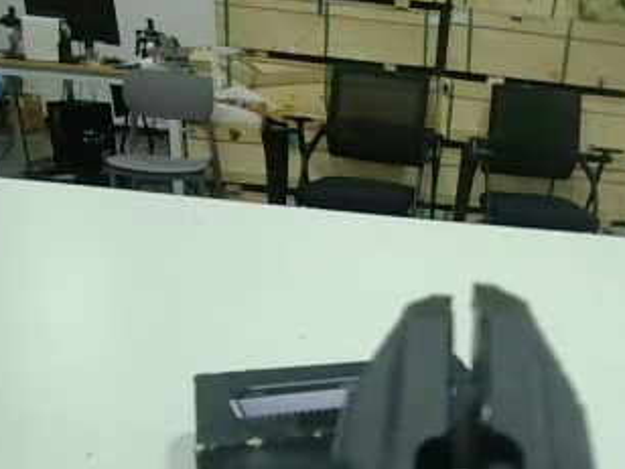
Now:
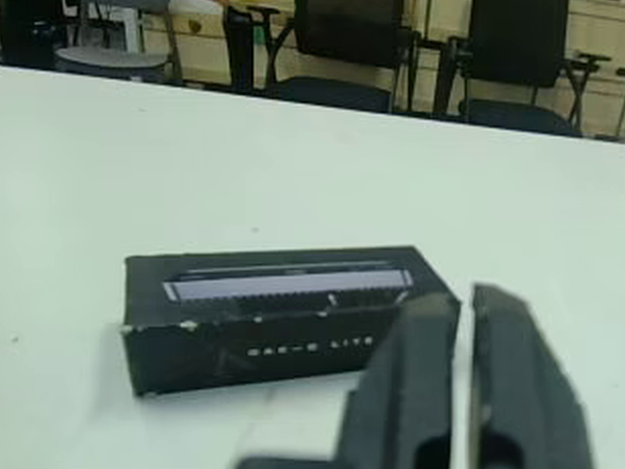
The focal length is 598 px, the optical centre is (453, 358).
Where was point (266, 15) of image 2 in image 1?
[301, 123]
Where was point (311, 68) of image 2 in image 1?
[341, 168]
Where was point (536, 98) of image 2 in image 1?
[553, 189]
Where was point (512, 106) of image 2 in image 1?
[530, 197]
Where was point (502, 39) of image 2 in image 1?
[519, 137]
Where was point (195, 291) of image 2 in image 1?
[259, 407]
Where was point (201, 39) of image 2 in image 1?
[240, 145]
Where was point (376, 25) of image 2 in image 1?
[401, 128]
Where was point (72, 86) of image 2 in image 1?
[121, 200]
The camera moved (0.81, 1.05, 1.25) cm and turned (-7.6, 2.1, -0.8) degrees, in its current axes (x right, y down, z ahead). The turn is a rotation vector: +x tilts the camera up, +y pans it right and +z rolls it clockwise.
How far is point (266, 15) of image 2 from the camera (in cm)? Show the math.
Same point in image 1: (301, 123)
Lens distortion: small
Without the rotation = (301, 123) rotated by (7.6, -2.1, 0.8) degrees = (271, 20)
Parallax in x = 271 - 266 = 5 px, too small to triangulate
Estimated depth ≈ 208.8 cm
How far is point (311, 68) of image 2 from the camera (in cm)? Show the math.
Same point in image 1: (341, 168)
Lens distortion: small
Without the rotation = (341, 168) rotated by (7.6, -2.1, 0.8) degrees = (315, 73)
Parallax in y = 73 - 68 = 5 px, too small to triangulate
Estimated depth ≈ 228.9 cm
